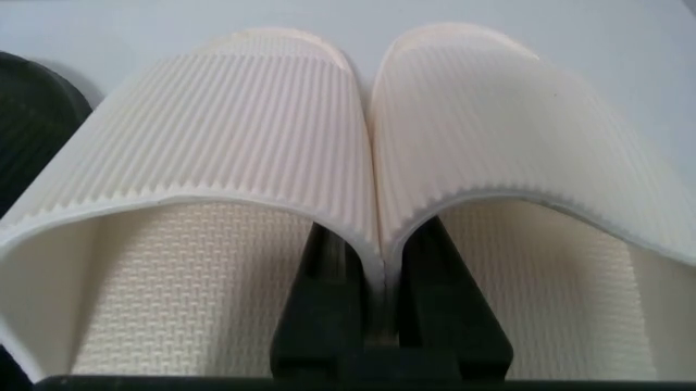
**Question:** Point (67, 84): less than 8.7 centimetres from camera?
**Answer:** No.

